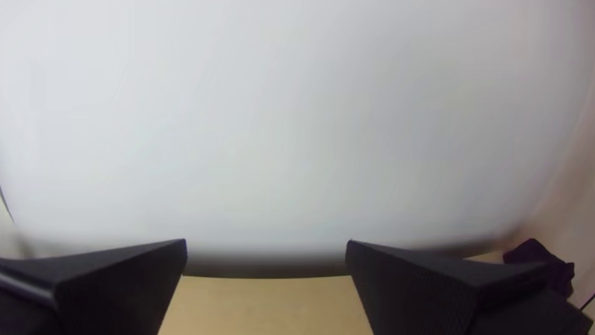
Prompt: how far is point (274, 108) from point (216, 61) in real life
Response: ~12.1 cm.

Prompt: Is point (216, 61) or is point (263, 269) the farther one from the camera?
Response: Point (263, 269).

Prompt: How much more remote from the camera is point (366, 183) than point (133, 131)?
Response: ~14.6 cm.

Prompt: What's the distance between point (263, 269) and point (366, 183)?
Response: ~33.2 cm.

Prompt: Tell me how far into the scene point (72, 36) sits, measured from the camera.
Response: ~29.6 cm.

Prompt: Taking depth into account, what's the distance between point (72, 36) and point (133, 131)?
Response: ~20.8 cm.

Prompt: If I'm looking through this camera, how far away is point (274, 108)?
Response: ~44.0 cm.

